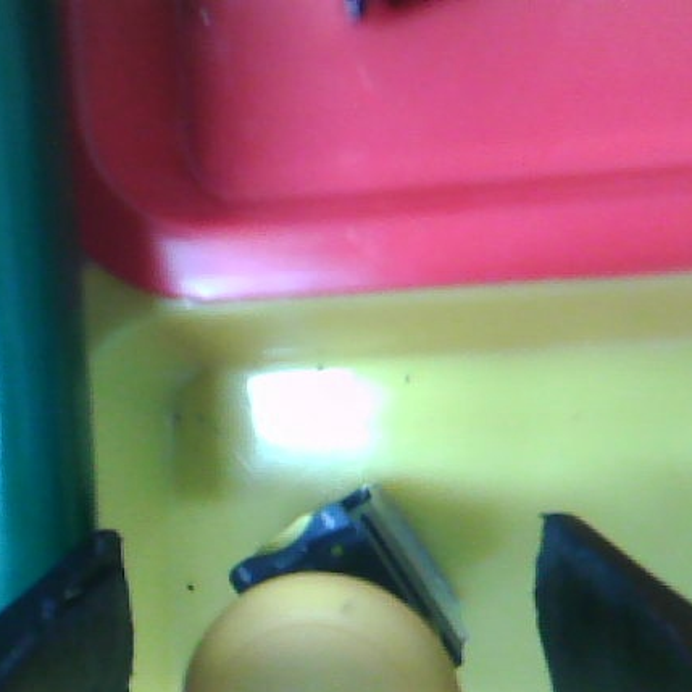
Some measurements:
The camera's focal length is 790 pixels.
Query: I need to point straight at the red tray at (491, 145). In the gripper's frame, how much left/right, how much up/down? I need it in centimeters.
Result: 3.3 centimeters to the right, 5.5 centimeters up
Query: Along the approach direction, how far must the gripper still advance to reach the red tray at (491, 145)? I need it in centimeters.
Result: Around 8.5 centimeters
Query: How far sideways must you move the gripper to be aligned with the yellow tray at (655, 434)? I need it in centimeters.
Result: 6.9 centimeters to the right
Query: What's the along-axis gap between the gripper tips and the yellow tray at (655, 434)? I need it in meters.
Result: Around 0.062 meters
